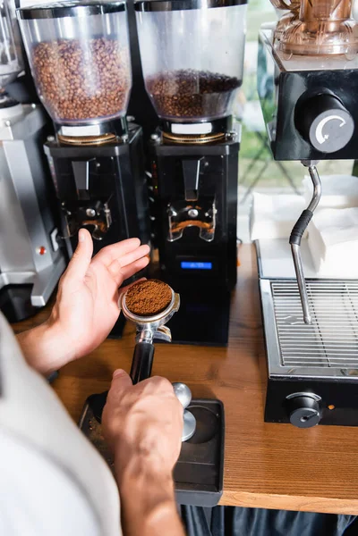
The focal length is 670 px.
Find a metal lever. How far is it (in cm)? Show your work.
Location: (299, 235)
Edge pixels: (304, 322), (310, 160)
Span in pixels = sqrt((310 - 304)^2 + (322 - 160)^2) = 162 px
Physical span ≈ 20.0 cm
Distance = focal length * physical span / span in pixels = 670 * 20.0 / 162 = 82.7 cm
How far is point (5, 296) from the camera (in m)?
1.104
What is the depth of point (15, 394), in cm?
52.4
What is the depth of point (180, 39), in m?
0.976
